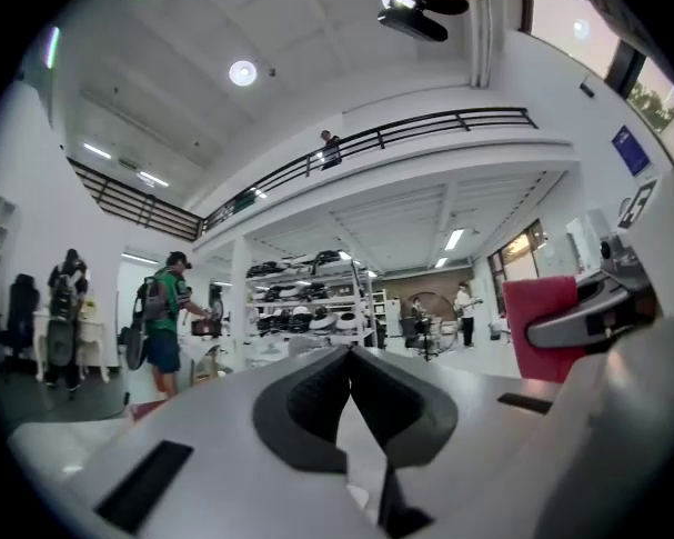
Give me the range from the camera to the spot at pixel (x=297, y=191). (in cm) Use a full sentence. The spot at pixel (x=297, y=191) has a depth from the camera of 215.8 centimetres.
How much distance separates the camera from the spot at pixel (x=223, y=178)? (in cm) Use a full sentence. The estimated depth of the spot at pixel (x=223, y=178) from the camera is 413.7 centimetres.
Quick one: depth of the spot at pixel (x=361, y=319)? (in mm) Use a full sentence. The spot at pixel (x=361, y=319) appears at a camera distance of 1726 millimetres.
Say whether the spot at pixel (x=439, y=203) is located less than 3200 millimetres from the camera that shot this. Yes.
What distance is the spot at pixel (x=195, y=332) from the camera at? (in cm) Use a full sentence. Along the camera's viewing axis, the spot at pixel (x=195, y=332) is 147.7 centimetres out.
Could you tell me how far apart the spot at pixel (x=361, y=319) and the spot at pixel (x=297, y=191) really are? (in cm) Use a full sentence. distance from the spot at pixel (x=361, y=319) to the spot at pixel (x=297, y=191) is roughly 185.7 centimetres
